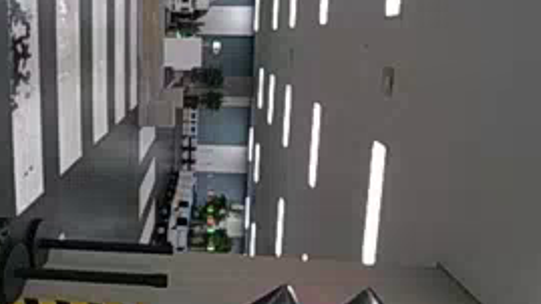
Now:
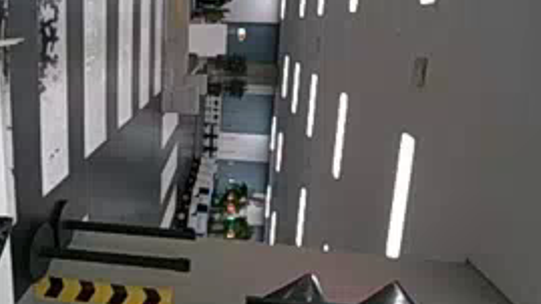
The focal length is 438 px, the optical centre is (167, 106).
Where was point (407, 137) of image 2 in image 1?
[378, 146]
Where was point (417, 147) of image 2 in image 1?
[388, 156]
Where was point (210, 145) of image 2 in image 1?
[188, 158]
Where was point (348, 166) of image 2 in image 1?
[323, 174]
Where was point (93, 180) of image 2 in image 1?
[69, 197]
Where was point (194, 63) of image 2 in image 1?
[170, 77]
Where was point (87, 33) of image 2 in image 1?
[60, 49]
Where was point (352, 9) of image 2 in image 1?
[323, 21]
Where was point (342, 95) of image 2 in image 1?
[316, 105]
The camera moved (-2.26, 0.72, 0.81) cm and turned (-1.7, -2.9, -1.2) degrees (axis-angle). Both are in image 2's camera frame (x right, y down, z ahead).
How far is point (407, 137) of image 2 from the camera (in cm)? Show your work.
Match in image 1: (378, 146)
Lens distortion: small
Without the rotation = (378, 146) rotated by (1.7, 2.9, 1.2) degrees = (405, 139)
Shift in x = 405 - 407 = -2 px, too small to triangulate
Depth by eye ~ 390.5 cm
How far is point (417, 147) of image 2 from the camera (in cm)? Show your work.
Match in image 1: (388, 156)
Lens distortion: small
Without the rotation = (388, 156) rotated by (1.7, 2.9, 1.2) degrees = (415, 149)
Shift in x = 415 - 417 = -2 px, too small to triangulate
Depth by eye ~ 373.6 cm
